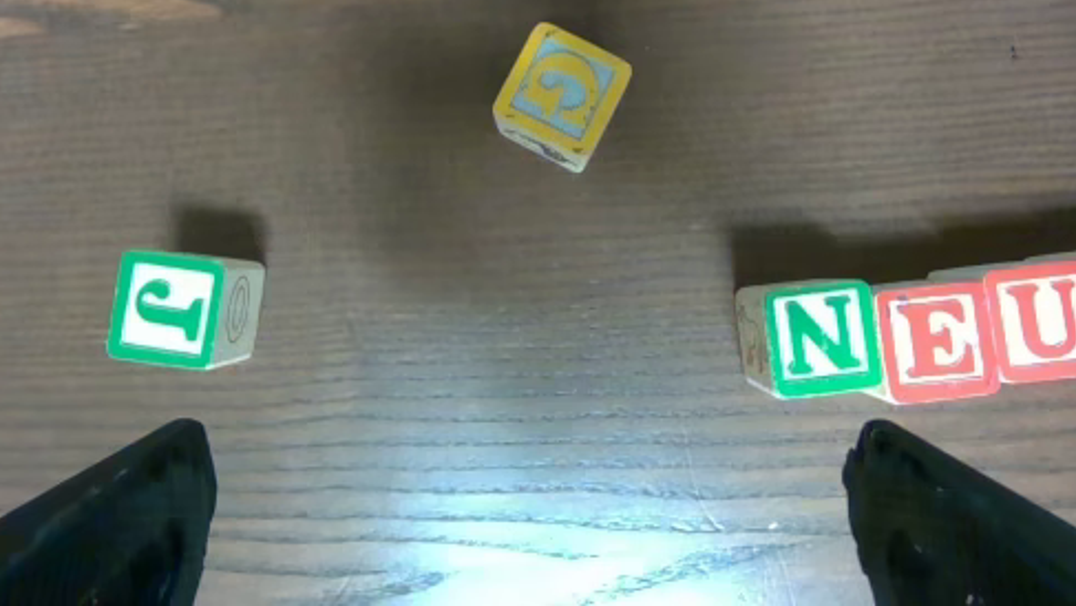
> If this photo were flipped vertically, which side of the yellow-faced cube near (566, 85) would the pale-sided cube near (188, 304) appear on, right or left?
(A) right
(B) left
B
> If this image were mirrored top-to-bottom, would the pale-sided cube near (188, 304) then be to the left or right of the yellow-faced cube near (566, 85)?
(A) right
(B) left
B
